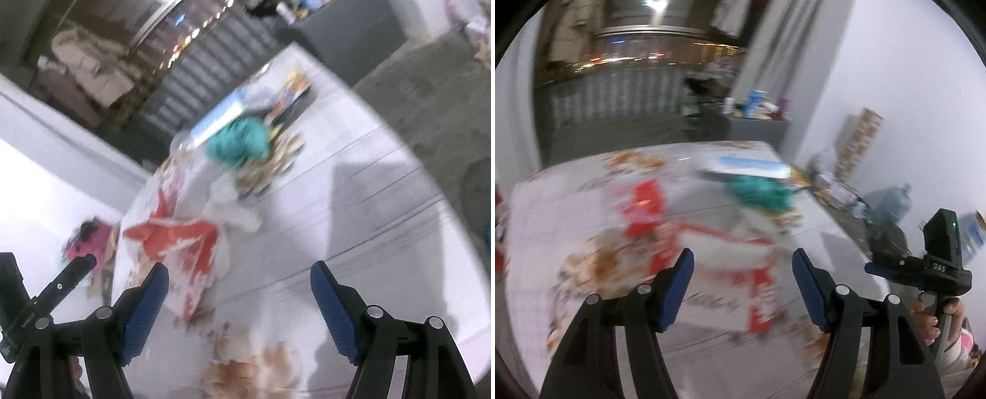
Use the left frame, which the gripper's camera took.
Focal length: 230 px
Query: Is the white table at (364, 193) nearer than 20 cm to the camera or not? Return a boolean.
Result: True
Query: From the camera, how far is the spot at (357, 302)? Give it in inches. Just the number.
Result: 2.9
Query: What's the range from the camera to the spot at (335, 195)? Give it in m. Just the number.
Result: 0.164
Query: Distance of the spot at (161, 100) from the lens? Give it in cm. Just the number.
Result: 221.2
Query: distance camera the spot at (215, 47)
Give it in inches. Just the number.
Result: 75.2
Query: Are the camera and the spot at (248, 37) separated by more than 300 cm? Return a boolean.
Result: False
